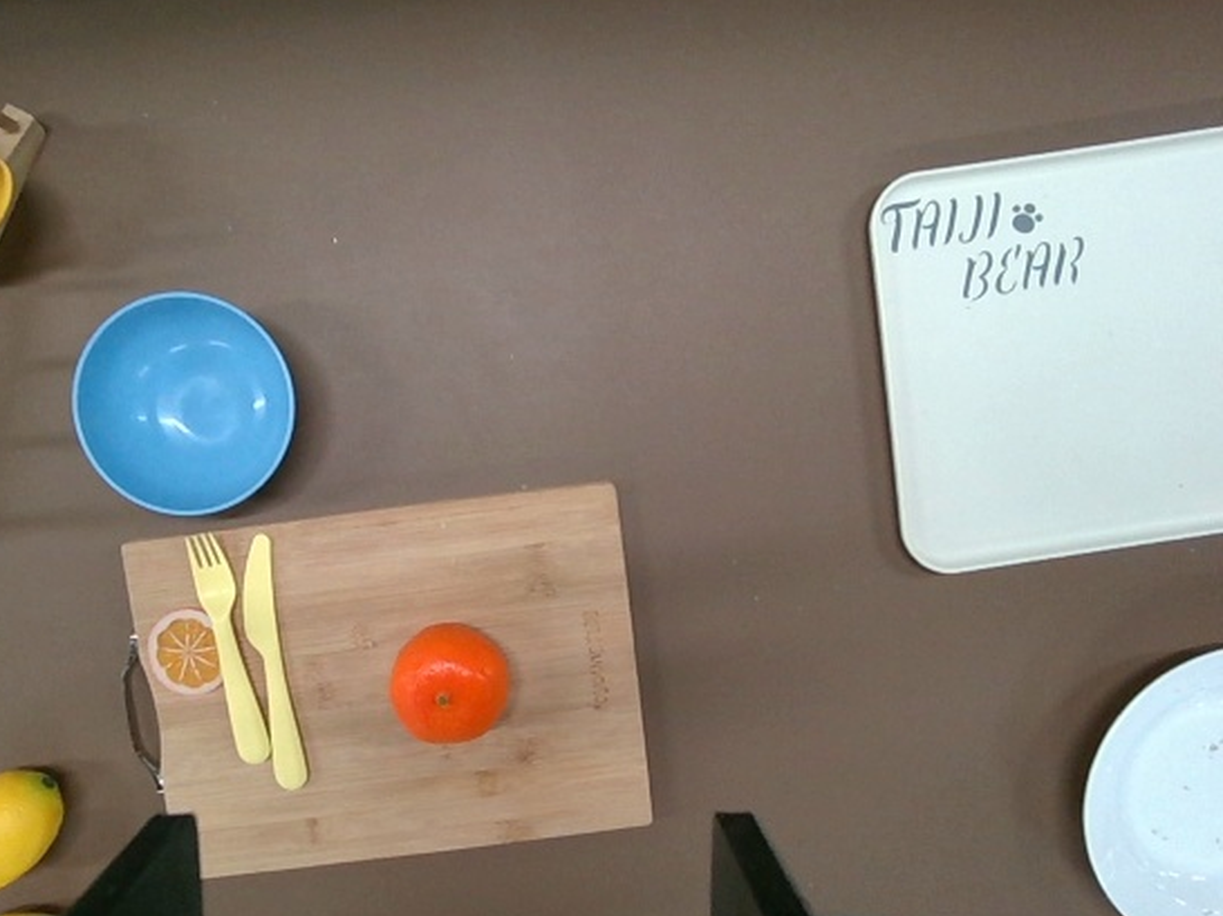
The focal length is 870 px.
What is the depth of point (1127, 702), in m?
0.599
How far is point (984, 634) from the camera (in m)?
0.593
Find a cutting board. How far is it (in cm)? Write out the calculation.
Location: (529, 630)
Opposite edges: (157, 712), (635, 653)
Size in pixels = √((635 − 157)² + (712 − 653)²) = 482 px
True size ≈ 32.4 cm
Depth = focal length × true size ÷ size in pixels = 870 × 32.4 ÷ 482 = 58.5 cm
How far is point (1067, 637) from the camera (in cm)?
59.4
